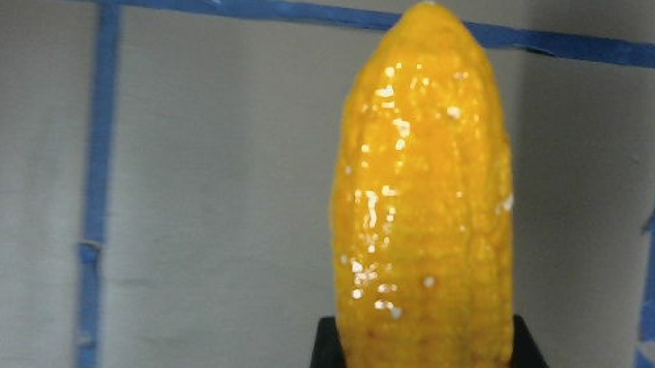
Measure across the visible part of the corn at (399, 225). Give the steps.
True span ≈ 3.6 cm
Endpoints: (332, 225), (510, 225)
Span in the image = 510 − 332 = 178 px
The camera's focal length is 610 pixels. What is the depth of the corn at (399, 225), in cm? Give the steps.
Depth = focal length × true span / span in the image = 610 × 3.6 / 178 = 12.3 cm
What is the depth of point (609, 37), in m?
0.243
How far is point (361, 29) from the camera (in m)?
0.241
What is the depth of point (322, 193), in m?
0.247
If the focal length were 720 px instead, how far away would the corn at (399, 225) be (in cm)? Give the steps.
Depth = focal length × true span / span in the image = 720 × 3.6 / 178 = 14.6 cm
